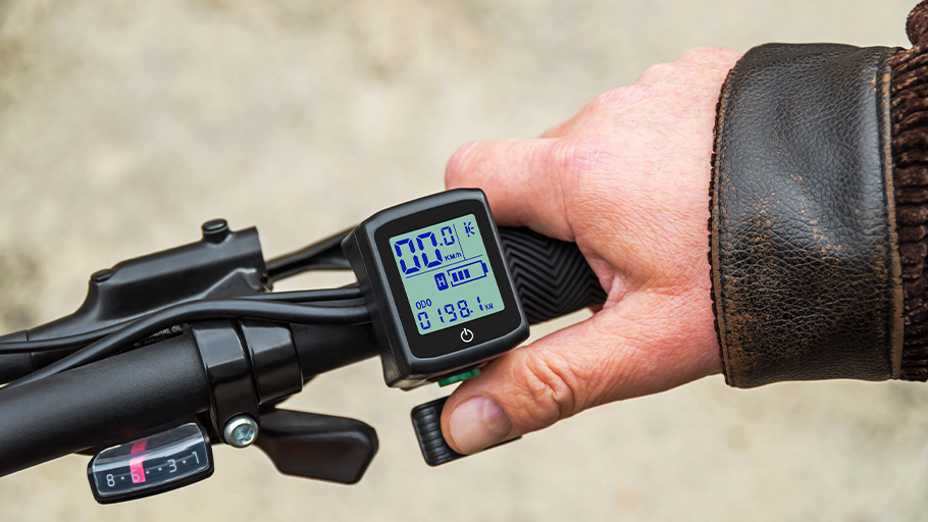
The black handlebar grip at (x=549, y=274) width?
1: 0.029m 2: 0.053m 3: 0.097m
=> 1
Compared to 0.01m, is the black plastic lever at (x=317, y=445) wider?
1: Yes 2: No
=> 1
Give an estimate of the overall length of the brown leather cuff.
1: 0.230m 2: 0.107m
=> 2
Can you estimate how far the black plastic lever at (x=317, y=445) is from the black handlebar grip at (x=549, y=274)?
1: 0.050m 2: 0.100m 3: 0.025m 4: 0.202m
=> 2
